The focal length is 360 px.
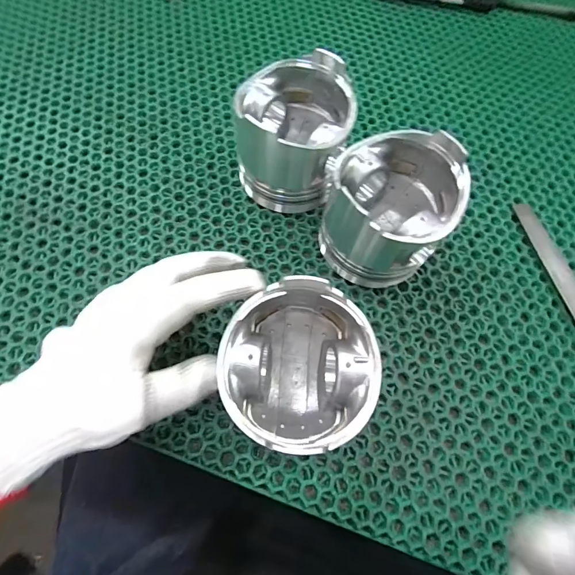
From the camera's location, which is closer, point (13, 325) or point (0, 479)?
point (0, 479)

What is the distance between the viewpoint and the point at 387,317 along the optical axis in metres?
0.291

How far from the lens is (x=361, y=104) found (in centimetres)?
37.7

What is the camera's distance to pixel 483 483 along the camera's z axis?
0.250 metres

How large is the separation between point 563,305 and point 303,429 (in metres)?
0.239

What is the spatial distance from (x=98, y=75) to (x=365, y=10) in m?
0.313

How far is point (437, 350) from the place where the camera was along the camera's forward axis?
0.927 feet

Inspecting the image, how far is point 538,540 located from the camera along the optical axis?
0.128m

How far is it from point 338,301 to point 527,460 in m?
0.184

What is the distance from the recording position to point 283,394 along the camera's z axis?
0.250m

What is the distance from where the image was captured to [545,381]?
0.904ft

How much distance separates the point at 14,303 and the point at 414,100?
16.30 inches

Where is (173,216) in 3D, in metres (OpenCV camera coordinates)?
(-0.099, -0.062, 0.317)

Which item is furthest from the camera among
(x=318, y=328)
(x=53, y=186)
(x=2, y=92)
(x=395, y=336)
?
(x=2, y=92)

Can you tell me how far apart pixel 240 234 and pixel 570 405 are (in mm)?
287

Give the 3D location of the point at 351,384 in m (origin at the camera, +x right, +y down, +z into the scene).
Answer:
(0.036, 0.055, 0.204)

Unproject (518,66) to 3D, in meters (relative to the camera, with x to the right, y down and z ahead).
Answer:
(0.259, -0.248, 0.409)

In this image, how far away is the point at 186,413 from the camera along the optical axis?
25.9 cm

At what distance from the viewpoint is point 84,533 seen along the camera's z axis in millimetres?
369

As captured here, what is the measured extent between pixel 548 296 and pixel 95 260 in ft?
1.232

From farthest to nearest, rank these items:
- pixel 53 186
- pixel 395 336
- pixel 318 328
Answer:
pixel 53 186
pixel 395 336
pixel 318 328

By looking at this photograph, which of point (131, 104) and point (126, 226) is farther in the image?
point (131, 104)

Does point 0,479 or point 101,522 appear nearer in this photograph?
point 0,479
